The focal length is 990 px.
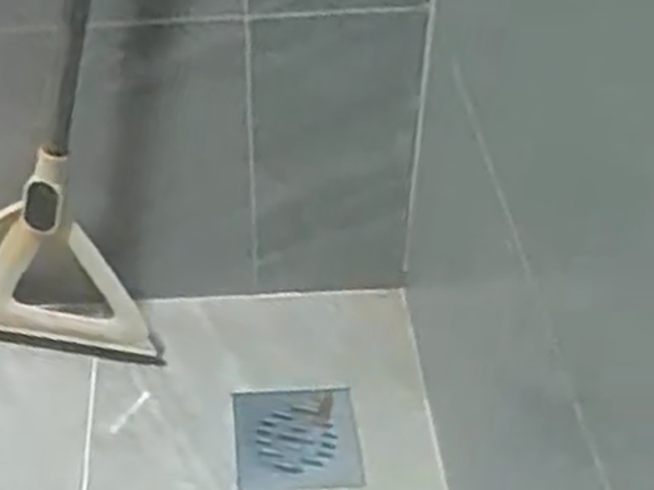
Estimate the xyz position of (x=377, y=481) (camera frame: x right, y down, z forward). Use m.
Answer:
(0.040, 0.189, 0.790)

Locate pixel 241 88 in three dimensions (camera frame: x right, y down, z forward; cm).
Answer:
(-6.9, -12.6, 79.7)

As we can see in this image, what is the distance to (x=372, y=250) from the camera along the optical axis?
35.96 inches

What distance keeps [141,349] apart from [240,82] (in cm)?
25.3

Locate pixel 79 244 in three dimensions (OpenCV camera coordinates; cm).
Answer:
(-20.8, -0.1, 81.4)

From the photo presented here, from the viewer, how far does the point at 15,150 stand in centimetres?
74.9

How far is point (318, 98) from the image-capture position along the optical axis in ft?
2.657

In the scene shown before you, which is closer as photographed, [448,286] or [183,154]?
[183,154]

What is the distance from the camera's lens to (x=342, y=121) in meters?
0.828

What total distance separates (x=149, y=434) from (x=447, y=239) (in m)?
0.318

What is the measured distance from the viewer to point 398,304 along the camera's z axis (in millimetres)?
939

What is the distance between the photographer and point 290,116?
2.691 feet

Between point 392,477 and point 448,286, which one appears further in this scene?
point 448,286

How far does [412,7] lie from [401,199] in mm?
182

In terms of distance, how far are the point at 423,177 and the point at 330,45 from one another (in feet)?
0.535

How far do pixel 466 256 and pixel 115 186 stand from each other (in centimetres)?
32.2

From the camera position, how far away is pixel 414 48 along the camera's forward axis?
0.804 meters

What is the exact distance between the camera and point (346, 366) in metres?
0.873

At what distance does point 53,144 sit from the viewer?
74.9 centimetres

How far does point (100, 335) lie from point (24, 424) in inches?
4.03
